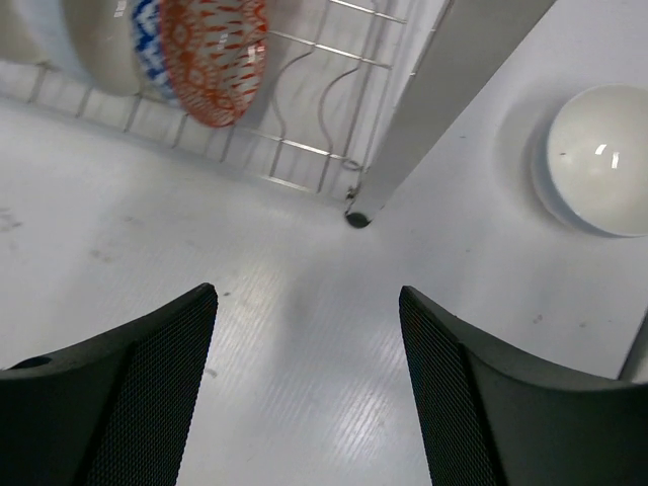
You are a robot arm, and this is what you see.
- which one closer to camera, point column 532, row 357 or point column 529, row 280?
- Point column 532, row 357.
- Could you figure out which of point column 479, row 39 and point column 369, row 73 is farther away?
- Point column 369, row 73.
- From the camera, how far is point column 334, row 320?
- 33.5cm.
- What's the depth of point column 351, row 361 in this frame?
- 33.2cm.
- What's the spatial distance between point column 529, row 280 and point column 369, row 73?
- 23.3cm.
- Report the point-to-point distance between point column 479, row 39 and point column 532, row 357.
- 7.6cm.
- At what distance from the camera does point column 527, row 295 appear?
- 34.3cm.
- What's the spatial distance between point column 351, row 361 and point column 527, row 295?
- 16.3cm.
